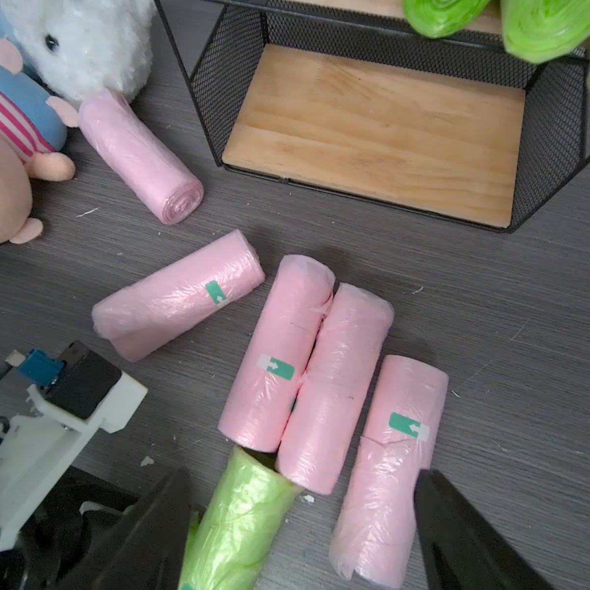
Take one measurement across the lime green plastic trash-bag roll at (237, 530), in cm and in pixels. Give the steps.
Actual span ≈ 5.1 cm
Edges: (204, 514), (270, 546)
Apparent span = √((270 - 204)² + (546 - 514)²) = 73 px
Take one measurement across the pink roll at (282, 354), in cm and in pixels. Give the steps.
Actual span ≈ 4.7 cm
Edges: (249, 342), (307, 363)
Apparent span = √((307 - 249)² + (363 - 342)²) = 62 px
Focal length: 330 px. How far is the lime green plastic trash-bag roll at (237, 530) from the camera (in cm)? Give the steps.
Depth = focal length · actual span / apparent span = 330 · 5.1 / 73 = 23.1 cm
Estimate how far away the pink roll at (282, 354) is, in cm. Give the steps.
Depth = focal length · actual span / apparent span = 330 · 4.7 / 62 = 25.0 cm
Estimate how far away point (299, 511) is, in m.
0.256
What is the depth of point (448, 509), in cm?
7.5
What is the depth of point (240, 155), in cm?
33.5
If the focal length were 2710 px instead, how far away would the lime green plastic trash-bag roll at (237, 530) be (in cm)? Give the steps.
Depth = focal length · actual span / apparent span = 2710 · 5.1 / 73 = 189.3 cm
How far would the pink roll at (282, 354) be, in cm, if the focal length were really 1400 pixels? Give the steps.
Depth = focal length · actual span / apparent span = 1400 · 4.7 / 62 = 106.1 cm
